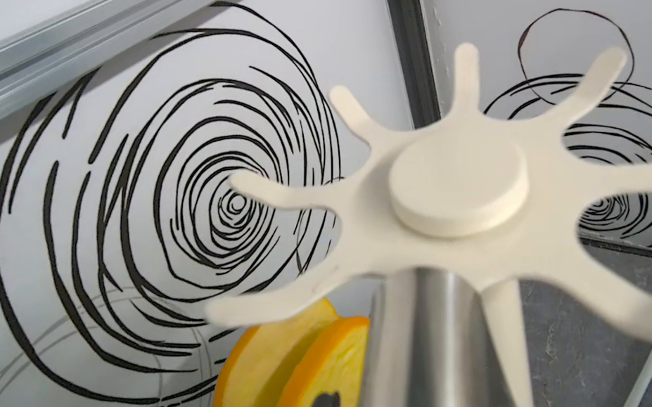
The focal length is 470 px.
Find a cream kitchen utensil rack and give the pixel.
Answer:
(460, 190)

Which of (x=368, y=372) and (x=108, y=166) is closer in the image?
(x=368, y=372)

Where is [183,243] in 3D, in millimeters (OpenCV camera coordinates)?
(-114, 28, 403)

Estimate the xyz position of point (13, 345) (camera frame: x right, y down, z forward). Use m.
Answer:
(-0.190, 0.079, 0.323)

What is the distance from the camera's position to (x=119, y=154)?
0.347m

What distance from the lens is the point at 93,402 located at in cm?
37.2

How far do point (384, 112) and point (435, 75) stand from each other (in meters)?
0.093

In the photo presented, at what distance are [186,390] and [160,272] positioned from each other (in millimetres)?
105

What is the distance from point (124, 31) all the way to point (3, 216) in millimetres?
125

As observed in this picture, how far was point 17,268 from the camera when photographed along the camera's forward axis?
0.314 m

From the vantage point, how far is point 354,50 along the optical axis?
526 mm

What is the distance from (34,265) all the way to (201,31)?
0.191 metres

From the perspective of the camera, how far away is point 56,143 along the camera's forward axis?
315 mm

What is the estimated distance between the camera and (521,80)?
54.9cm

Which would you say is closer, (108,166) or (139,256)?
(108,166)

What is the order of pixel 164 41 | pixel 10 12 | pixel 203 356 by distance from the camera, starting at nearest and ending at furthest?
pixel 10 12, pixel 164 41, pixel 203 356

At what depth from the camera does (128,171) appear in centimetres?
35.4

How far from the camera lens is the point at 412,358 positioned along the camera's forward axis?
0.092 metres
